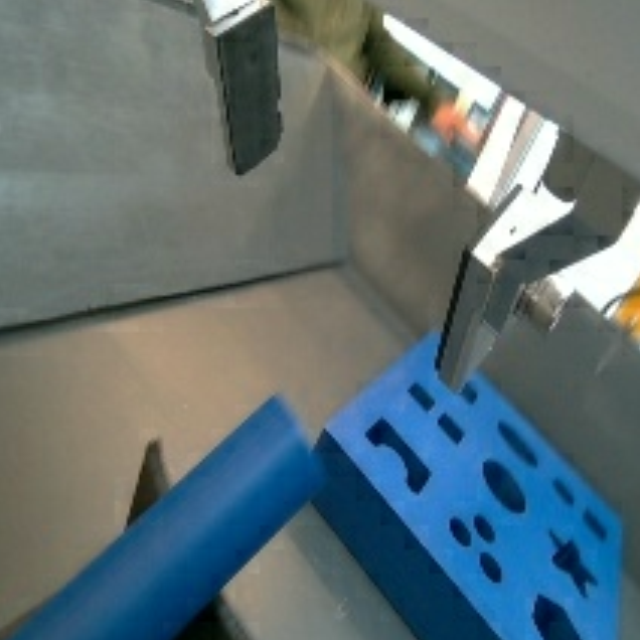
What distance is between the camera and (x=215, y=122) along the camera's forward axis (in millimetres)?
482

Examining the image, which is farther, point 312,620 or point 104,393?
point 104,393

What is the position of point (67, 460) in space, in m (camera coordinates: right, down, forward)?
(-0.155, 0.065, 0.289)

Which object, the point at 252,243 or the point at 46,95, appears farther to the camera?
the point at 252,243

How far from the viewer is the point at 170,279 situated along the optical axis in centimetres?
42.5

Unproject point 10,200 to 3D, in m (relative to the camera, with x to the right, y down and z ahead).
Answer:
(-0.216, -0.063, 0.329)

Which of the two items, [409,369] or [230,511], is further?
[409,369]

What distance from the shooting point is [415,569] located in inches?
12.43

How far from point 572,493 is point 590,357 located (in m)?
0.129

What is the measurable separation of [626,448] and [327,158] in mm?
431

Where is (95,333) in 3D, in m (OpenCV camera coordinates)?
(-0.173, 0.008, 0.362)

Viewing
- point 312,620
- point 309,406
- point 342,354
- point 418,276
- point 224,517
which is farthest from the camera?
point 418,276

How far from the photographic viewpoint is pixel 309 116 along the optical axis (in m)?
0.606

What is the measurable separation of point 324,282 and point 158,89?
24.9cm

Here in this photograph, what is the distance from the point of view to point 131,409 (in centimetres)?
33.5

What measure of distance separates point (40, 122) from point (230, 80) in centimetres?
27.5

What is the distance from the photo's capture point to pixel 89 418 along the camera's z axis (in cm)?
31.4

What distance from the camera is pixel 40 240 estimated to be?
1.122 ft

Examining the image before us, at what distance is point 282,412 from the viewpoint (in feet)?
0.686

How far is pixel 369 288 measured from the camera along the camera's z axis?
630 millimetres

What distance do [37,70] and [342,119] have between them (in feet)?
1.283

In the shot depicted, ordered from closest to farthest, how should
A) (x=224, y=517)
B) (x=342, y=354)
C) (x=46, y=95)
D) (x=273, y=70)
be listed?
(x=273, y=70), (x=224, y=517), (x=46, y=95), (x=342, y=354)

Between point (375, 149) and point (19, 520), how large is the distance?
511 millimetres
